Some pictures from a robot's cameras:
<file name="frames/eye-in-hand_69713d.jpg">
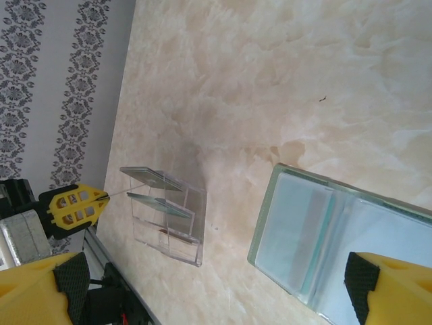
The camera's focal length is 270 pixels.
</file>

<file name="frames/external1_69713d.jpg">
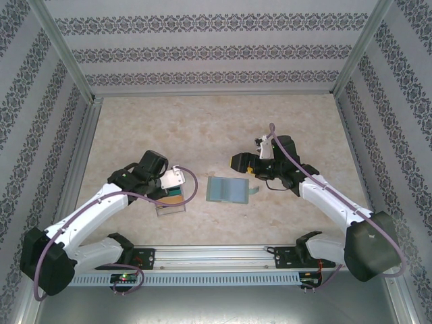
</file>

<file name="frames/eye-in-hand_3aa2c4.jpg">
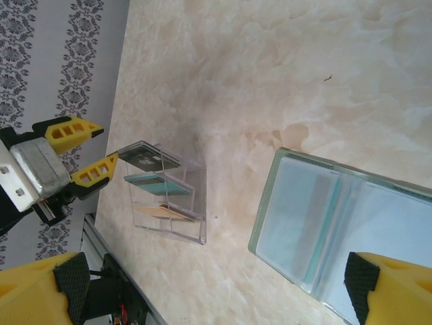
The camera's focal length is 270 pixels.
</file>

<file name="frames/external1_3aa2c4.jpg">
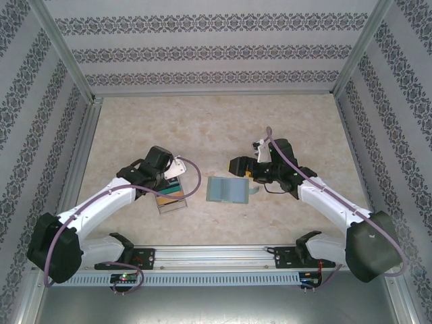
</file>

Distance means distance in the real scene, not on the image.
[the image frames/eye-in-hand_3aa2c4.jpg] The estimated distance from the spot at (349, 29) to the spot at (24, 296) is 0.252 metres.
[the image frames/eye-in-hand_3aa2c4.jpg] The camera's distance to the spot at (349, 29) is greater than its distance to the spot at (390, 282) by 0.138 metres.
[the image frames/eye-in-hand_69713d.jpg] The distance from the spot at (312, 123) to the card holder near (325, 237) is 0.099 metres.
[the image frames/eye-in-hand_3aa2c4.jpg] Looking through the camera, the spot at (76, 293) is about 0.087 metres away.
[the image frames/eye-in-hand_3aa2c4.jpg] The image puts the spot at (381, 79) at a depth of 0.187 metres.
